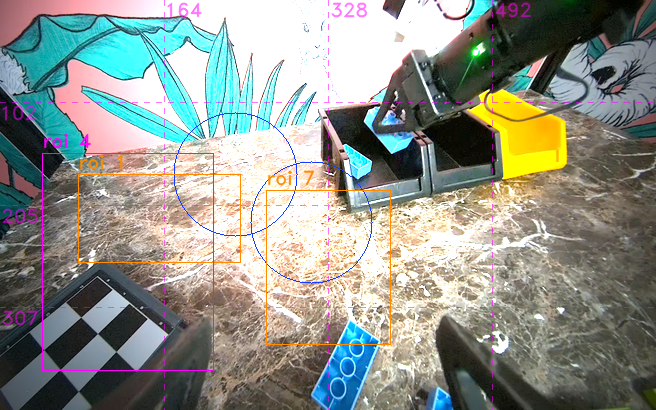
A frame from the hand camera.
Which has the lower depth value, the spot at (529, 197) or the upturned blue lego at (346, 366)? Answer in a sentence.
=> Of the spot at (529, 197) and the upturned blue lego at (346, 366), the camera is closer to the upturned blue lego at (346, 366).
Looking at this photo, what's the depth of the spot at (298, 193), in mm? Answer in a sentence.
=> Along the camera's viewing axis, the spot at (298, 193) is 365 millimetres out.
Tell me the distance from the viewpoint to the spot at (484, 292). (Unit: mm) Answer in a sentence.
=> The camera depth at the spot at (484, 292) is 256 millimetres.
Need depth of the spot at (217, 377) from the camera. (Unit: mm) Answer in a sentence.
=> The spot at (217, 377) has a depth from the camera of 207 millimetres.
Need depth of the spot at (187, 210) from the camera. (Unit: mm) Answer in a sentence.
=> The range from the camera to the spot at (187, 210) is 342 millimetres.
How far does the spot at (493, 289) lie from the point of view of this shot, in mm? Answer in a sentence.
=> The spot at (493, 289) lies at roughly 258 millimetres from the camera.
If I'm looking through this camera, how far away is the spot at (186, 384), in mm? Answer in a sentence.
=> The spot at (186, 384) has a depth from the camera of 81 millimetres.
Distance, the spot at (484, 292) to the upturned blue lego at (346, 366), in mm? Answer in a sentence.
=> The estimated distance from the upturned blue lego at (346, 366) to the spot at (484, 292) is 175 millimetres.
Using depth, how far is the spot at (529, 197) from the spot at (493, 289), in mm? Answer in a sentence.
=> In the real scene, the spot at (529, 197) and the spot at (493, 289) are separated by 187 millimetres, point to point.
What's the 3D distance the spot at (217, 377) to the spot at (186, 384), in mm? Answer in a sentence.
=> The spot at (217, 377) and the spot at (186, 384) sit about 160 millimetres from each other.
